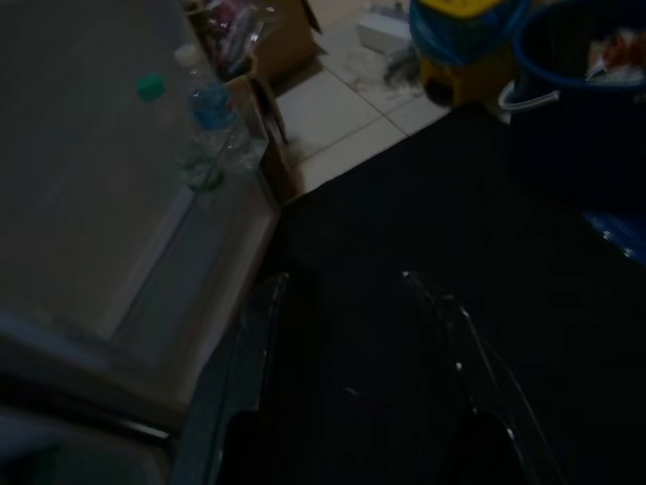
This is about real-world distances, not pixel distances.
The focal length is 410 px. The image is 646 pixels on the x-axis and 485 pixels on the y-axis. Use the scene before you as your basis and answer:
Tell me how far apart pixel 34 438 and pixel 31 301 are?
189mm

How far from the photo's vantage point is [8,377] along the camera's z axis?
0.403 meters

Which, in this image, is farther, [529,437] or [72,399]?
[72,399]

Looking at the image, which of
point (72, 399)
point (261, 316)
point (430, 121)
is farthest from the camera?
point (430, 121)

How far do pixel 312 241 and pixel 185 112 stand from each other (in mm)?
469

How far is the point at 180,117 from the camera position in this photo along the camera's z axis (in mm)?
531

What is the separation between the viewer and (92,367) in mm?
484

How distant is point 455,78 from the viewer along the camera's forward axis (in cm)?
101.6

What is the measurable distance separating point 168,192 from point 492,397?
53.5 centimetres

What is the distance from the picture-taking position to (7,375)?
0.401 m

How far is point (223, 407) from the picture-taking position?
68mm

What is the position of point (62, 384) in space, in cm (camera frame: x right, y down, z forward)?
(-29.8, 16.1, 45.9)

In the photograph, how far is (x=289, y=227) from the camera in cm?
98.7

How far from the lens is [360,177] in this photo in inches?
40.46

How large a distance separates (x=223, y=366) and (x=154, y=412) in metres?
0.630

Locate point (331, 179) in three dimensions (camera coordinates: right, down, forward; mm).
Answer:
(13, -158, 1047)

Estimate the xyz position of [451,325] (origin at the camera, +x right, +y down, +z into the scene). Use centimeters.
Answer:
(2.5, 1.7, 8.2)

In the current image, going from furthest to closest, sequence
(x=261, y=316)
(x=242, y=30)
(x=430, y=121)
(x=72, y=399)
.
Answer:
(x=430, y=121), (x=242, y=30), (x=72, y=399), (x=261, y=316)

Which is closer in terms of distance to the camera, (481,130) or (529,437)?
(529,437)

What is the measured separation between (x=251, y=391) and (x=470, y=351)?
0.133 feet

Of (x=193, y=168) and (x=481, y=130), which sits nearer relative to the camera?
(x=193, y=168)

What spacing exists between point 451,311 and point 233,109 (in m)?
0.550

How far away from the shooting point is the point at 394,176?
39.58 inches
